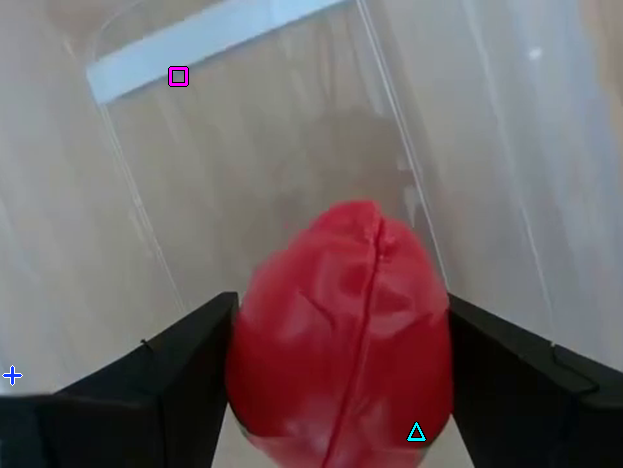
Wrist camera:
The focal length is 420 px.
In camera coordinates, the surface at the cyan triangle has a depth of 7.8cm.
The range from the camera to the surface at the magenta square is 11.9cm.
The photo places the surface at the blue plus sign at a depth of 14.5cm.
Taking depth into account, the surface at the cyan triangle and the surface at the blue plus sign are 14.5cm apart.
